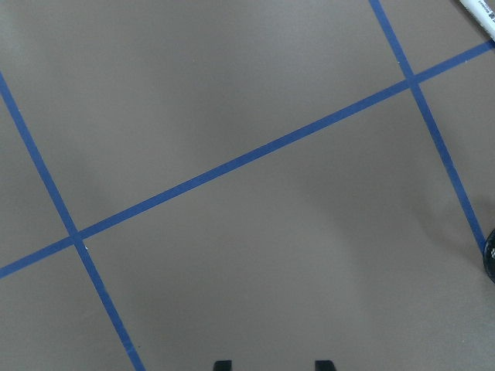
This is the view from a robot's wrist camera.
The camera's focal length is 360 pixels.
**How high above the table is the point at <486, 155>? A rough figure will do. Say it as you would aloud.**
zero centimetres

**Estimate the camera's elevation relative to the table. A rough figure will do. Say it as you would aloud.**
thirty-nine centimetres

